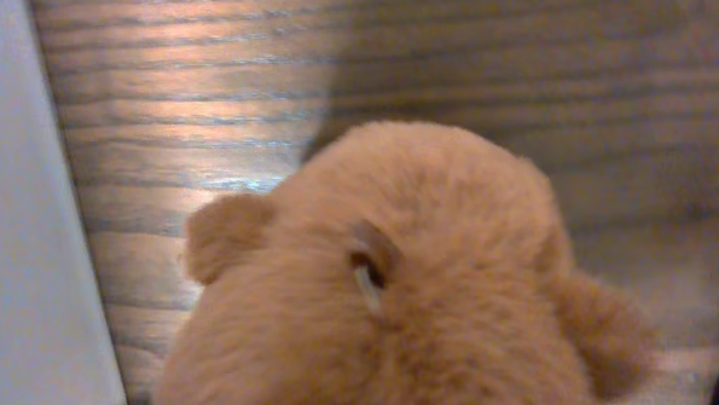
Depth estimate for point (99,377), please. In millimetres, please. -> The camera is 129 millimetres from point (99,377).
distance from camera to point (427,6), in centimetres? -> 9.4 centimetres or so.
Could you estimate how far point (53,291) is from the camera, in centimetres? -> It's roughly 11.6 centimetres from the lens.
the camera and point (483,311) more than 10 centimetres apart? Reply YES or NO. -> NO
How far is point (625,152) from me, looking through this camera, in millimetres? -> I'd estimate 98 millimetres.
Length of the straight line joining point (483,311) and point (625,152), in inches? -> 2.5 inches or so.
